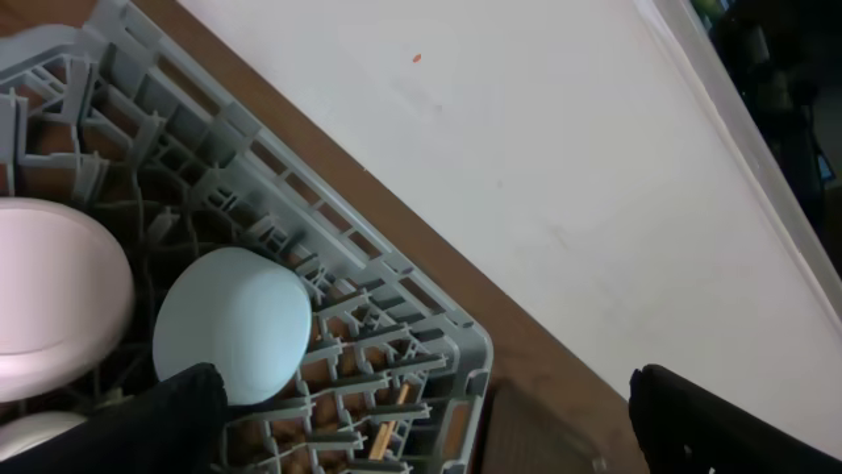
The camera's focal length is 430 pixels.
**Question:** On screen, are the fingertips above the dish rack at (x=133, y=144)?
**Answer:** no

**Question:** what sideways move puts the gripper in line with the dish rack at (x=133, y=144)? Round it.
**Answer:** left: 9 inches

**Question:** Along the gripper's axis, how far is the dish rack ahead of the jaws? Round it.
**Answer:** approximately 11 inches

